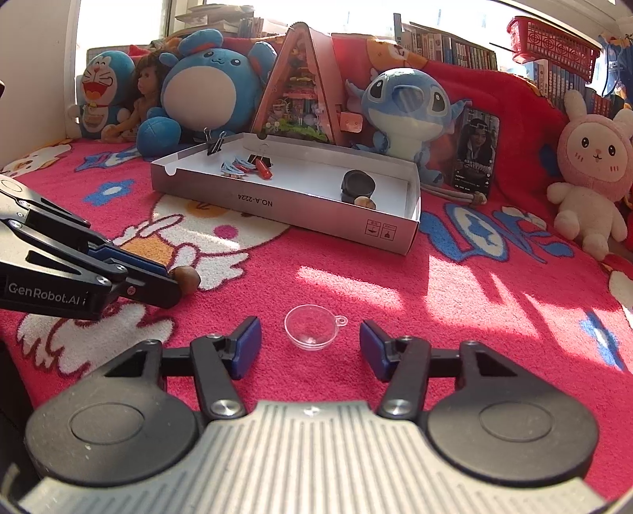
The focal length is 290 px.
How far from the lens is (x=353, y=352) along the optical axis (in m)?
0.164

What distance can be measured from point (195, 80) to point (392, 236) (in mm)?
448

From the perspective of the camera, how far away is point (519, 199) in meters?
0.429

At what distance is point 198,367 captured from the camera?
0.074 meters

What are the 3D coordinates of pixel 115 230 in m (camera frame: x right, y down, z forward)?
(-0.192, -0.021, 0.241)

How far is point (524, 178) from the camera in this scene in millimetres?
430

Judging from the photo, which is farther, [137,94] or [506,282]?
[137,94]

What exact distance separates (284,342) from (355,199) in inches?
8.03

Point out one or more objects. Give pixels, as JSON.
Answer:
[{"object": "clear plastic half-dome", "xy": [311, 327]}]

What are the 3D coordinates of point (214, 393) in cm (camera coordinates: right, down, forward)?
(-2.3, 3.4, 6.2)

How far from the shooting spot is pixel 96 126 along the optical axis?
55.1 cm

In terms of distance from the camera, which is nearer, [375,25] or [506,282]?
[506,282]

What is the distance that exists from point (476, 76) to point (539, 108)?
0.449ft

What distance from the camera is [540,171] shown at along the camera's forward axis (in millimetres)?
418

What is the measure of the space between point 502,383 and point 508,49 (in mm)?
736

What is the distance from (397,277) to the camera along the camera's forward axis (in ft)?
0.755

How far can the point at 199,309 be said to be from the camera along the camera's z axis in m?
0.178

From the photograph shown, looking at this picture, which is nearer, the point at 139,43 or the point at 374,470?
the point at 374,470
